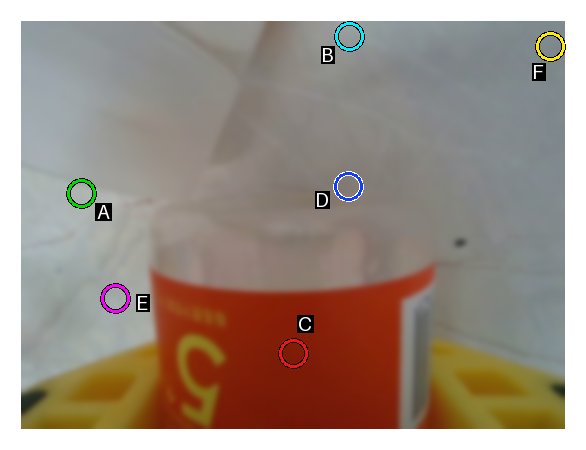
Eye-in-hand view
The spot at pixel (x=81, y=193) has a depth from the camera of 0.120 meters.
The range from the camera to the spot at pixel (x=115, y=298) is 0.122 meters.
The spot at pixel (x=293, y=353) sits 0.053 meters from the camera.
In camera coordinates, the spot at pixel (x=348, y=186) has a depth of 0.100 meters.
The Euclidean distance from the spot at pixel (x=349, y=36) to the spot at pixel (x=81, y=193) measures 0.105 meters.
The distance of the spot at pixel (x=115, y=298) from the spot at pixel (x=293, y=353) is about 0.094 meters.
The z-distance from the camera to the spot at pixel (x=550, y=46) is 0.085 meters.
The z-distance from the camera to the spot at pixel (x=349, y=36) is 0.095 meters.
